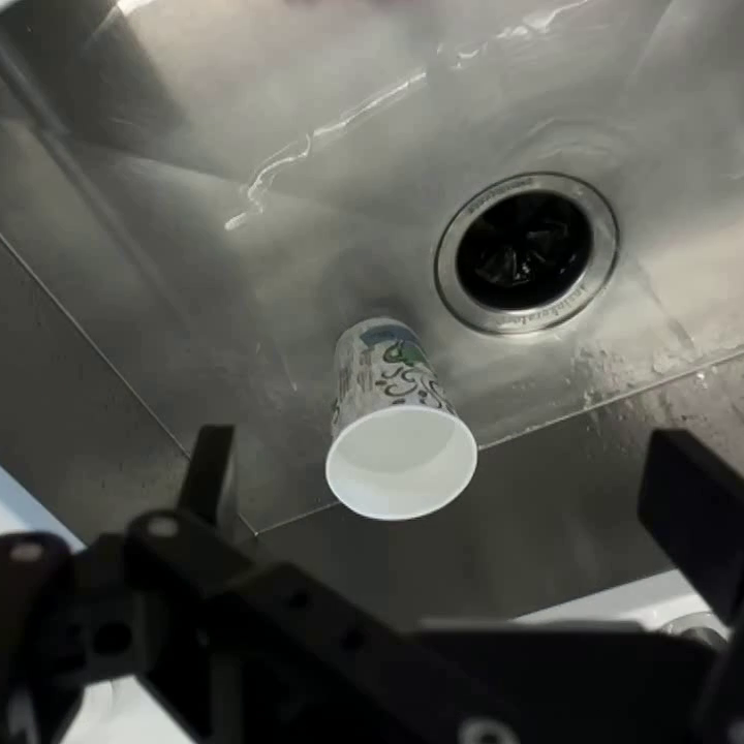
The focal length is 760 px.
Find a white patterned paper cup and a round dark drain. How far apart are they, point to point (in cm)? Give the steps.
White patterned paper cup: pixel (401, 458), depth ~ 45.3 cm
Round dark drain: pixel (525, 244), depth ~ 48.5 cm
Difference in the image plane ~ 15.7 cm
Depth difference = 48.5 - 45.3 = 3.2 cm
Total distance = sqrt(difference in the image plane**2 + depth difference**2) = sqrt(15.7**2 + 3.2**2) = 16.0 cm
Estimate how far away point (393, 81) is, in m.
0.415
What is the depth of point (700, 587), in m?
0.140
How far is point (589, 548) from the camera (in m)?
0.484
